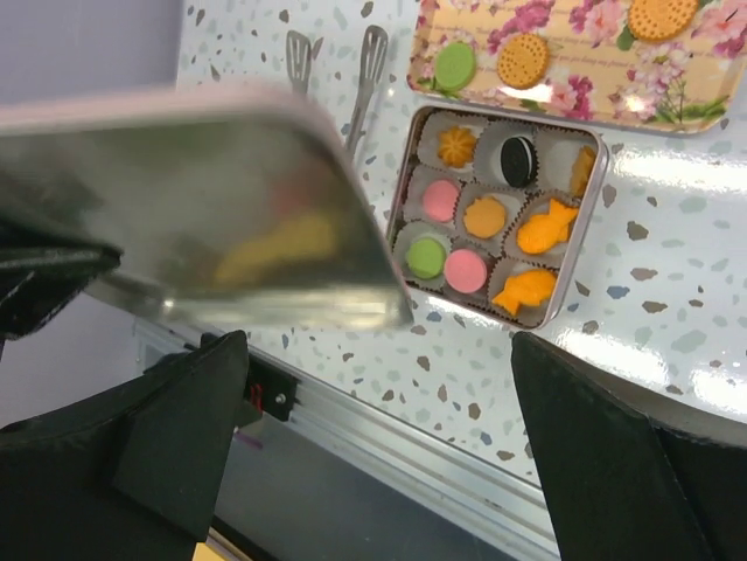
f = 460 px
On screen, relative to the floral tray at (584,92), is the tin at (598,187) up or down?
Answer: down
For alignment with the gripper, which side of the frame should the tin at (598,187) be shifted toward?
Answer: left
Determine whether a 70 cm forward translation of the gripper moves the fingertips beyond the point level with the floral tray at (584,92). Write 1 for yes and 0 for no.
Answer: 1
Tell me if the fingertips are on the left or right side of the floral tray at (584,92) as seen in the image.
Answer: left
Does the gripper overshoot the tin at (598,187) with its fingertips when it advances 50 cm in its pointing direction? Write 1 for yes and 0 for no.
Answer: 1
